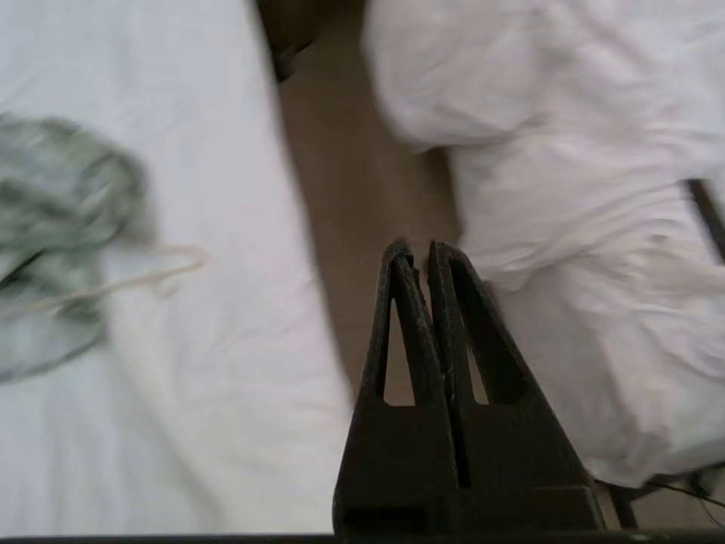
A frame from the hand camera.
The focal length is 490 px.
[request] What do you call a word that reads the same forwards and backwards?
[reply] A word that reads the same both ways is called a palindrome.
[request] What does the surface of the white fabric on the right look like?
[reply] It looks rumpled, with soft folds and creases.
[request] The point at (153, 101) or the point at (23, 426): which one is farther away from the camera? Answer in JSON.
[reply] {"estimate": "point at (153, 101)"}
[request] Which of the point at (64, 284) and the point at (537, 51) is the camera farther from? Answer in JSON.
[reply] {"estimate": "point at (537, 51)"}
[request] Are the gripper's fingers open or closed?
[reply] Nearly or fully closed
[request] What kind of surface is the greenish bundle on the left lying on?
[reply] It is lying on a flat surface covered with a white sheet.
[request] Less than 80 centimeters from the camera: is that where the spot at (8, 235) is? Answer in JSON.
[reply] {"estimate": true}
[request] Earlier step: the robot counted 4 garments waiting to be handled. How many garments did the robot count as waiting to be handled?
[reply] 4 garments
